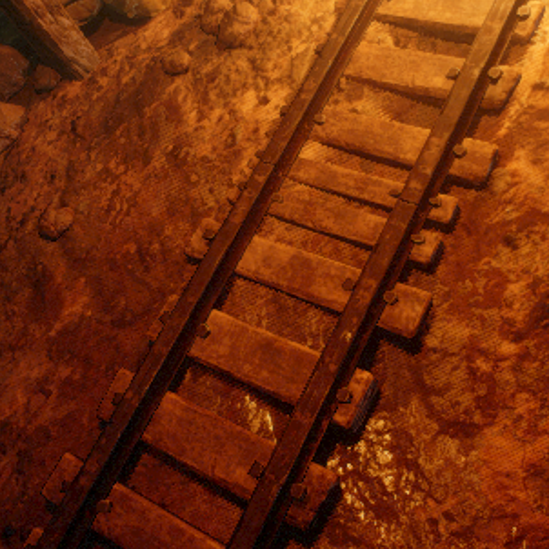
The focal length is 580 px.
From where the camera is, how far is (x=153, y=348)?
8.29 feet

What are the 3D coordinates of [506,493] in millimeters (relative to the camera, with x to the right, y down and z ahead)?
(852, 806, 2046)

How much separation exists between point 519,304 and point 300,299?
91cm

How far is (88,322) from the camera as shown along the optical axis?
2.97 metres

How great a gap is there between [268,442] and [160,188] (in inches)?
60.1

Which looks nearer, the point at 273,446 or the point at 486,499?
the point at 486,499

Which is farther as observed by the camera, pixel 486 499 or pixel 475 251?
pixel 475 251

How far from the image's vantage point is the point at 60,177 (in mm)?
3467

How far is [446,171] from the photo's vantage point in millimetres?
2581

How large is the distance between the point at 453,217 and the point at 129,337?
1.62m

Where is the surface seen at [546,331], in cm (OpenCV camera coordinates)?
(107, 23, 223)

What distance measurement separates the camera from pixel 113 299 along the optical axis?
2.98 meters

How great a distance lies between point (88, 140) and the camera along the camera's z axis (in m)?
3.52

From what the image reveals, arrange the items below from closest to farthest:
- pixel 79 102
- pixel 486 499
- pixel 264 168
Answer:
pixel 486 499, pixel 264 168, pixel 79 102

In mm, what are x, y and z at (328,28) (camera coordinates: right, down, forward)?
(296, -1310, 3211)

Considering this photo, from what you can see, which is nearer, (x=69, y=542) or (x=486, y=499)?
(x=486, y=499)

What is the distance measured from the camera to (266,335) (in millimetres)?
2497

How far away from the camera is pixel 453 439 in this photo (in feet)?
7.31

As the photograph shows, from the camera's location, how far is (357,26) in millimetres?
3111

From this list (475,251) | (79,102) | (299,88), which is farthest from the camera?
(79,102)

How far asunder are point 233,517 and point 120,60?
9.22 feet

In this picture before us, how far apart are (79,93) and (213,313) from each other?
6.35 ft

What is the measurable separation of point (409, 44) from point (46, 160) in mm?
2169
